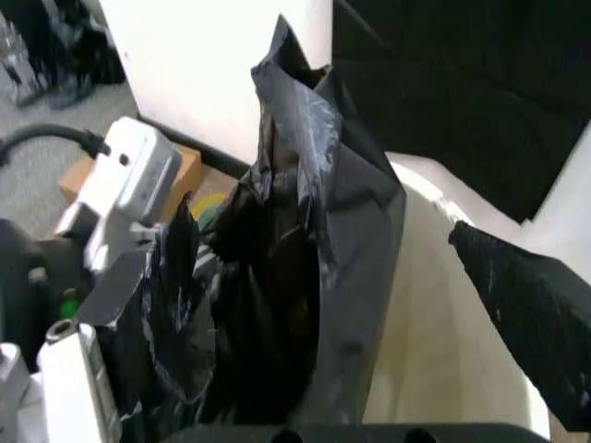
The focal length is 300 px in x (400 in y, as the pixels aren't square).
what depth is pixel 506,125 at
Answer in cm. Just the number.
36.0
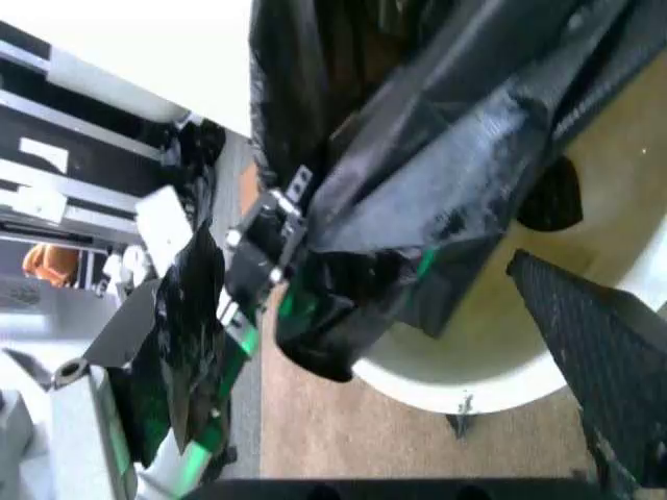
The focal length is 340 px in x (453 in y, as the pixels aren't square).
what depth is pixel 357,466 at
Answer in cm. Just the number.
59.0
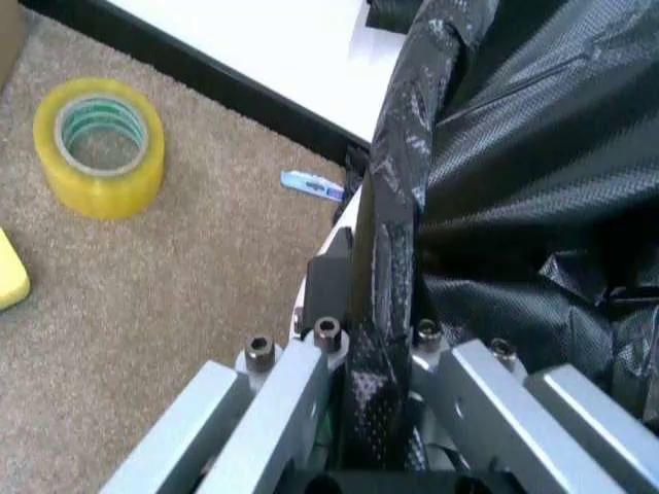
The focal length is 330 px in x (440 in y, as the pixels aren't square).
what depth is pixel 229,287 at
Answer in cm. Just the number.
40.8
